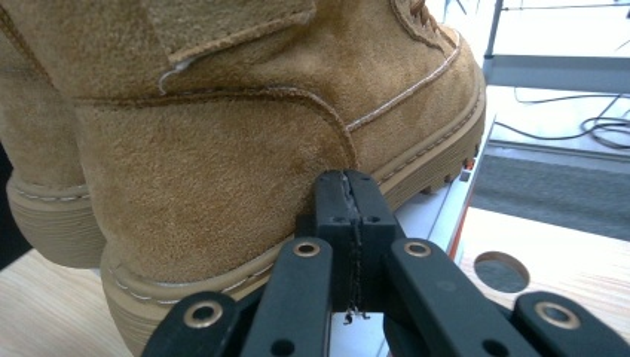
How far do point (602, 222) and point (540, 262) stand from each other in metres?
1.101

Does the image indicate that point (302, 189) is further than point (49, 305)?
No

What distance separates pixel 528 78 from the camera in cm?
138.7

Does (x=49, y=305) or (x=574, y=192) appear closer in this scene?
(x=49, y=305)

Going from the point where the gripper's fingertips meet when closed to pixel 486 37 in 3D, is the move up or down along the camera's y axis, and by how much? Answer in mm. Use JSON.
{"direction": "up", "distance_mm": 603}

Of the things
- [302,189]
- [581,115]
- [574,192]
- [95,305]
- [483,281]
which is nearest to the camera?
[302,189]

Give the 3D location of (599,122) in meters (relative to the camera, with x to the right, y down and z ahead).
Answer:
(1.391, -0.274, 1.556)

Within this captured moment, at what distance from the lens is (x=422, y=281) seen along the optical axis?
2.43 inches

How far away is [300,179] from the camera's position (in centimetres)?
11.6

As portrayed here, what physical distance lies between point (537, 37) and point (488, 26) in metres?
0.383

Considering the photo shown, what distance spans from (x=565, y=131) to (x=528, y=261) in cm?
158.9

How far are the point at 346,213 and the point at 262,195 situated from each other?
4.4cm

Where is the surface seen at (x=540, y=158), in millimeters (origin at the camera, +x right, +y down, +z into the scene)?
(998, -91, 1410)

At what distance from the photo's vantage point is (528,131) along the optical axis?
5.167 feet

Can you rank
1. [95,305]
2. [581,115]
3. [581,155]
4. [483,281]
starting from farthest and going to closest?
[581,115], [581,155], [95,305], [483,281]

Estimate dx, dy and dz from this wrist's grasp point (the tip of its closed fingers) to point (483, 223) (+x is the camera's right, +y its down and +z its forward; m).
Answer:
(0.190, 0.044, 0.264)

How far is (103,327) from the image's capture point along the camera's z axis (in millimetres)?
330

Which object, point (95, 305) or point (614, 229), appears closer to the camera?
point (95, 305)

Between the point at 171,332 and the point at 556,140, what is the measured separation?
1.857 meters

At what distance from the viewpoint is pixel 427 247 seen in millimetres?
73

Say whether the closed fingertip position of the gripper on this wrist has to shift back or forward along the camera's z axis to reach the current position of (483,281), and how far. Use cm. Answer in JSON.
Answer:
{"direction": "forward", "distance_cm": 20.6}

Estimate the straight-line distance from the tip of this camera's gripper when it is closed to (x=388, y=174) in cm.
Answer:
5.1

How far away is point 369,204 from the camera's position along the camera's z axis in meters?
0.087

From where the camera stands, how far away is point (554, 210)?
3.862 ft

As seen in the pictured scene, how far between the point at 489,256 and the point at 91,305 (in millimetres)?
436

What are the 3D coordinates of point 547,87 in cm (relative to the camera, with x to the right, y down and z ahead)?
(100.9, -39.6, 137.8)

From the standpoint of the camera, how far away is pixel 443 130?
0.574ft
